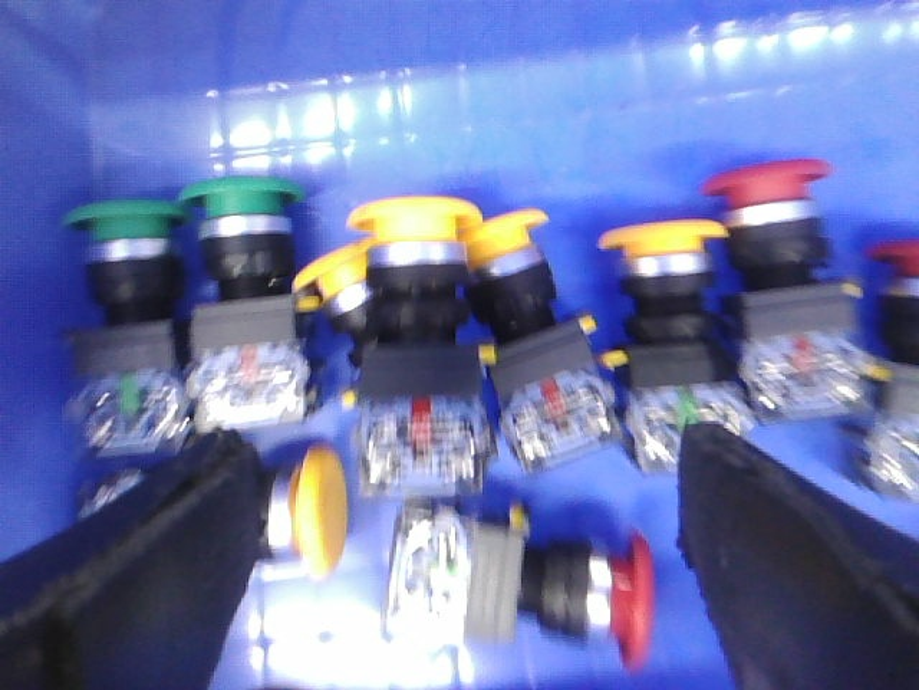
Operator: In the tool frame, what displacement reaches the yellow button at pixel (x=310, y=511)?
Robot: left: 4.2 cm; down: 5.4 cm; forward: 7.7 cm
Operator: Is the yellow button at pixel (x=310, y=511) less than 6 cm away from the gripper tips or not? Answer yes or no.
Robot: no
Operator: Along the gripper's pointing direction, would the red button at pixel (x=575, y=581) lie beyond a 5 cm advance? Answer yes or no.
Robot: yes
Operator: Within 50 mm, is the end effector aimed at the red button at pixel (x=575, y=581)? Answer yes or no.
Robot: no
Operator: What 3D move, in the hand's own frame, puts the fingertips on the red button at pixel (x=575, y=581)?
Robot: right: 3.5 cm; down: 7.5 cm; forward: 7.1 cm
